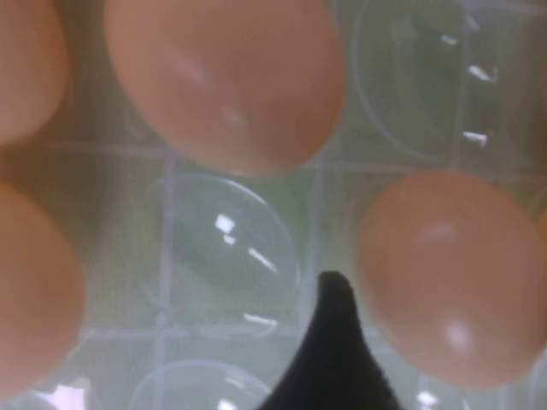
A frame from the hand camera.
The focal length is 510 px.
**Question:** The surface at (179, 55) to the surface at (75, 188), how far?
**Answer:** The distance is about 5.1 cm.

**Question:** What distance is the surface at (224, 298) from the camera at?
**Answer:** I'd say 14.7 cm.

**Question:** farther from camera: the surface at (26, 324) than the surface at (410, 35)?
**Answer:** No

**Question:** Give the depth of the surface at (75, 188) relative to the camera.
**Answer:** Approximately 13.4 cm.

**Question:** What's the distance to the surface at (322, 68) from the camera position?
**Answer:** I'd estimate 11.1 cm.

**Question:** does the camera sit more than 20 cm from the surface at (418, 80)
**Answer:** No

